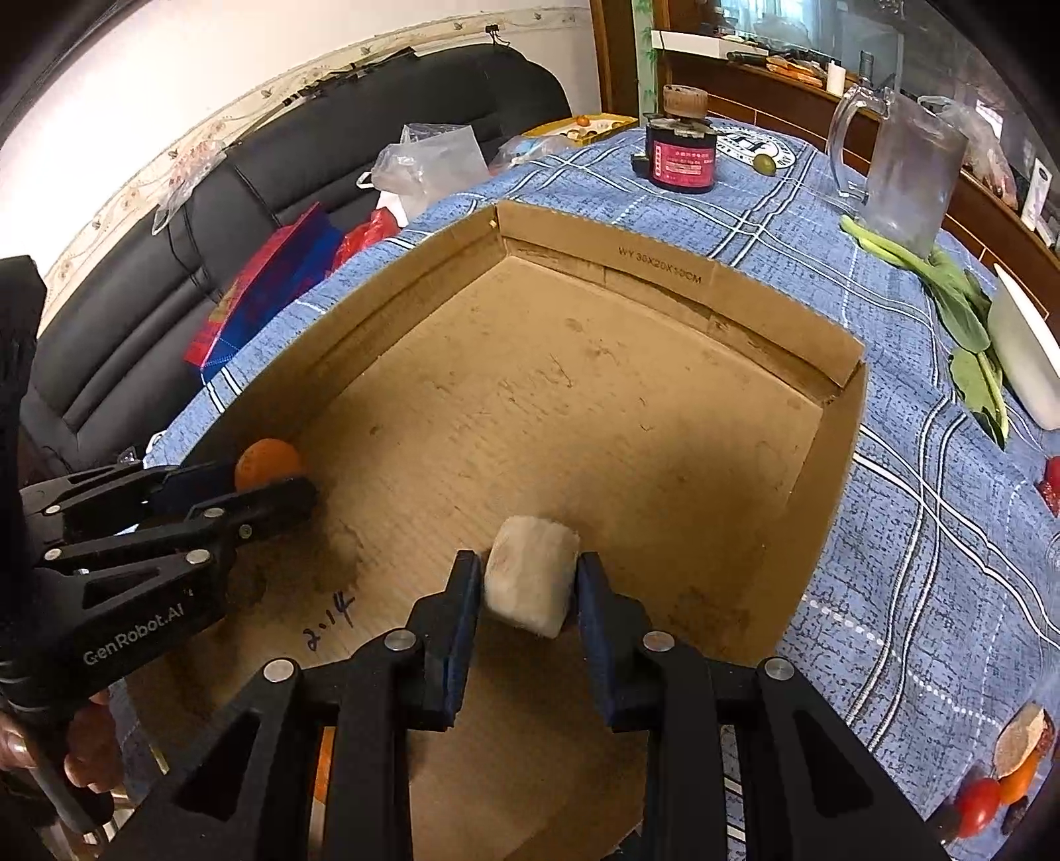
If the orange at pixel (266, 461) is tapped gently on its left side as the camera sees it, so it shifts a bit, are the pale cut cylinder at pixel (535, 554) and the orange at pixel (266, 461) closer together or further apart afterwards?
Closer together
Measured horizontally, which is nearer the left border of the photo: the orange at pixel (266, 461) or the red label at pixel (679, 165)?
The orange
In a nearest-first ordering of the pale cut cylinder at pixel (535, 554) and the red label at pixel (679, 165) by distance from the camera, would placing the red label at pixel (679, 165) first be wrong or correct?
Wrong
